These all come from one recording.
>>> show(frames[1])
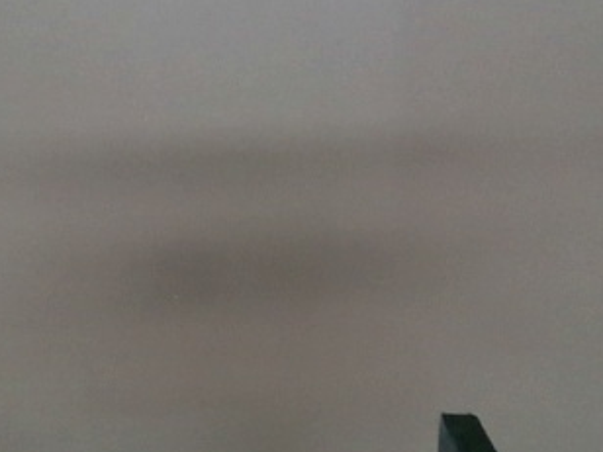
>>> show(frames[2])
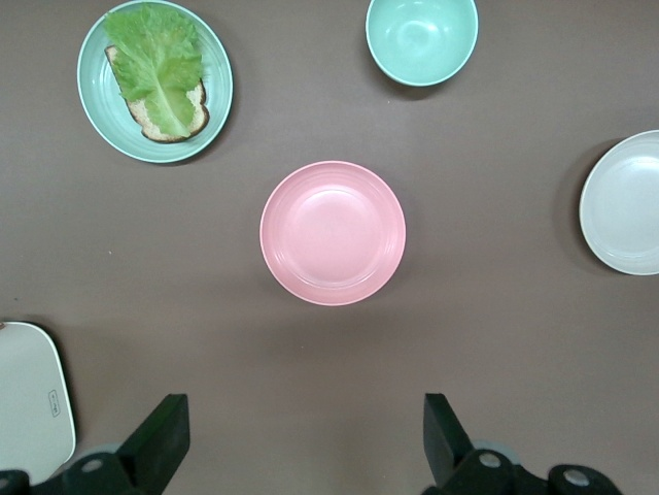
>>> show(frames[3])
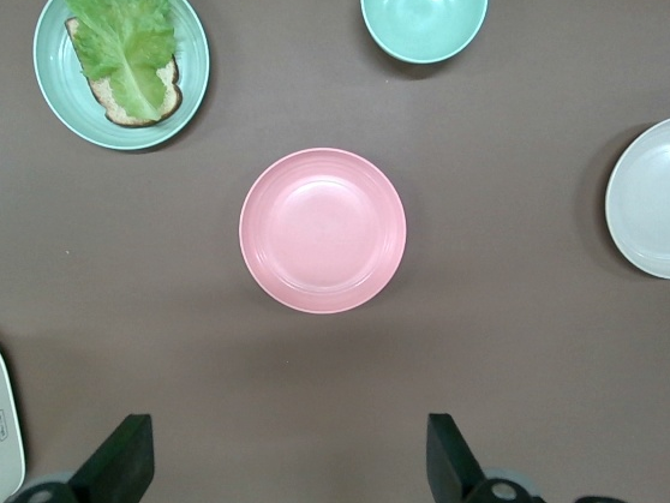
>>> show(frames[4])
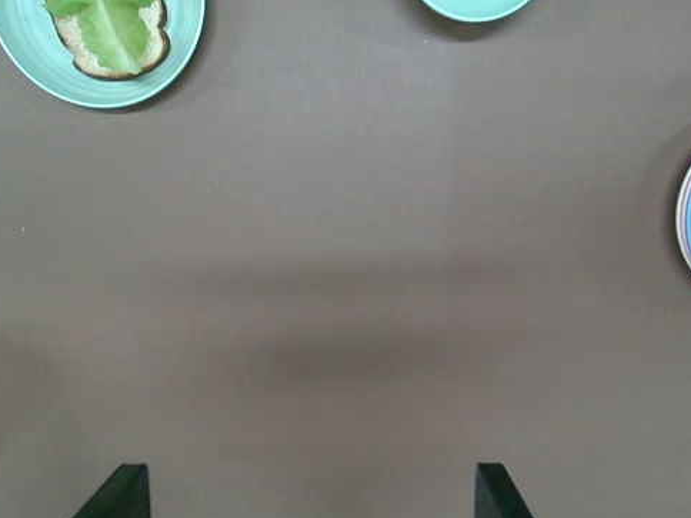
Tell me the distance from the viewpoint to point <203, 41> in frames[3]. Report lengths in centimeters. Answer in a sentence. The estimated depth of point <203, 41> in frames[3] from the camera is 52.1 cm.
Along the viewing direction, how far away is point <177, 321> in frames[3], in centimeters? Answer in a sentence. From the look of it, point <177, 321> in frames[3] is 58.5 cm from the camera.
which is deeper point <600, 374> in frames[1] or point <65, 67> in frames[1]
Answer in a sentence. Between point <65, 67> in frames[1] and point <600, 374> in frames[1], the one that lies farther from the camera is point <600, 374> in frames[1].
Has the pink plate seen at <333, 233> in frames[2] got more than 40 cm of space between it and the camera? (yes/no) Yes.
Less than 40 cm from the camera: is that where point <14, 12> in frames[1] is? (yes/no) No.
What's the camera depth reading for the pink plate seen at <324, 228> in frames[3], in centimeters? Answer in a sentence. The z-distance from the camera to the pink plate seen at <324, 228> in frames[3] is 56.9 cm.
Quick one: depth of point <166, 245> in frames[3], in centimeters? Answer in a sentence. Along the camera's viewing axis, point <166, 245> in frames[3] is 57.1 cm out.
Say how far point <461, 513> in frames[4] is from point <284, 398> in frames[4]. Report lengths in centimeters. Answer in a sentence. From point <461, 513> in frames[4] to point <284, 398> in frames[4] it is 24.0 cm.
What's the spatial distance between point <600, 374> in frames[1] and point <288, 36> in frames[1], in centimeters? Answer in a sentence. From point <600, 374> in frames[1] to point <288, 36> in frames[1] it is 36.6 cm.
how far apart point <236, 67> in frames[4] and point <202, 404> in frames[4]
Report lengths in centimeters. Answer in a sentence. As the crow flies, point <236, 67> in frames[4] to point <202, 404> in frames[4] is 35.1 cm.
